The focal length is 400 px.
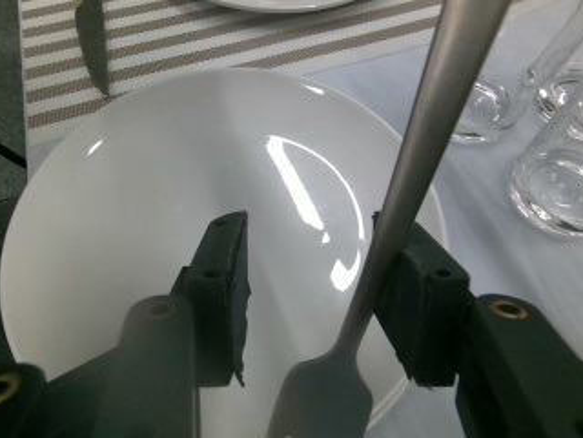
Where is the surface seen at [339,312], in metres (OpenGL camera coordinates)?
(0.021, -0.042, -0.178)

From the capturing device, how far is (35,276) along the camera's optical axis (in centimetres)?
17.1

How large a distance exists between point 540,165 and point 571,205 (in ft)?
0.077

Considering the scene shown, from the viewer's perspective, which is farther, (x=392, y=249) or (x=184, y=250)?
(x=184, y=250)

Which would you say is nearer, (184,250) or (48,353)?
(48,353)

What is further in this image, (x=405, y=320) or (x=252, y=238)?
(x=252, y=238)

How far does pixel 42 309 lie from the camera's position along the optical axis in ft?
0.542

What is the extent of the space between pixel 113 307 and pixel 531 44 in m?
0.321

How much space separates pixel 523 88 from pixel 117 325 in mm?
233

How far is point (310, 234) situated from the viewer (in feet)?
0.653

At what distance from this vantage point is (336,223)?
0.201 m

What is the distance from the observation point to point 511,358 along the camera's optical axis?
0.189ft

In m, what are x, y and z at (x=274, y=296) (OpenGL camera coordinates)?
(-0.008, -0.036, -0.183)

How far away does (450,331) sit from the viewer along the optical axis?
76 mm

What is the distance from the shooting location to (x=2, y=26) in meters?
1.304

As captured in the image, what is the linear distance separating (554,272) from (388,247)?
0.163m

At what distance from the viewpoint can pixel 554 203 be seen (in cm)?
19.9

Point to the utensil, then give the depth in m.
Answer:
[401,192], 0.073 m
